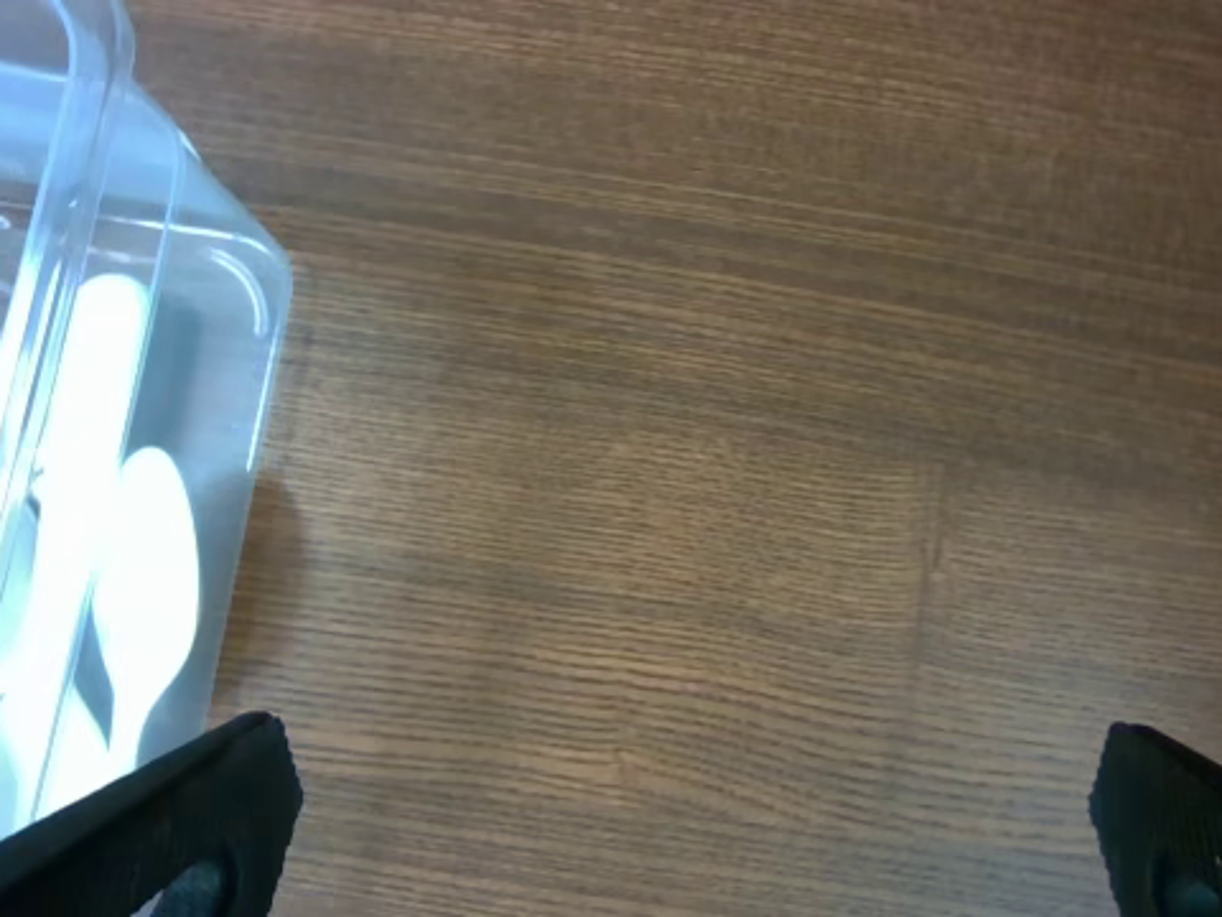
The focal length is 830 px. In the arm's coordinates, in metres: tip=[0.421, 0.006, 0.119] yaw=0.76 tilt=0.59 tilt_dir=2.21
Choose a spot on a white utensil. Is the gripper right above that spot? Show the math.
White utensil: at (148, 574)
Spot straight below the gripper: (654, 660)
Error right in the picture ≈ -0.124 m
Error up in the picture ≈ 0.022 m
Picture right, in the arm's axes = (cos(yaw), sin(yaw)) = (cos(0.76), sin(0.76)) = (0.725, 0.689)
Picture up, in the arm's axes = (-sin(yaw), cos(yaw)) = (-0.689, 0.725)
Move = error right * picture right + error up * picture up = -0.124 * (0.725, 0.689) + 0.022 * (-0.689, 0.725) = (-0.105, -0.069) m
New position = tip + move = (0.421, 0.006) + (-0.105, -0.069) = (0.316, -0.063) m
Distance to move = sqrt((-0.105)^2 + (-0.069)^2) = 0.126 m
Lined up (within 0.02 m)? 0.126 >= 0.02, so no
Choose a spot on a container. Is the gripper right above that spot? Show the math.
Container: at (57, 202)
Spot straight below the gripper: (654, 660)
Error right in the picture ≈ -0.100 m
Error up in the picture ≈ 0.080 m
Picture right, in the arm's axes = (cos(yaw), sin(yaw)) = (cos(0.76), sin(0.76)) = (0.725, 0.689)
Picture up, in the arm's axes = (-sin(yaw), cos(yaw)) = (-0.689, 0.725)
Move = error right * picture right + error up * picture up = -0.100 * (0.725, 0.689) + 0.080 * (-0.689, 0.725) = (-0.128, -0.011) m
New position = tip + move = (0.421, 0.006) + (-0.128, -0.011) = (0.293, -0.005) m
Distance to move = sqrt((-0.128)^2 + (-0.011)^2) = 0.128 m
Lined up (within 0.02 m)? 0.128 >= 0.02, so no
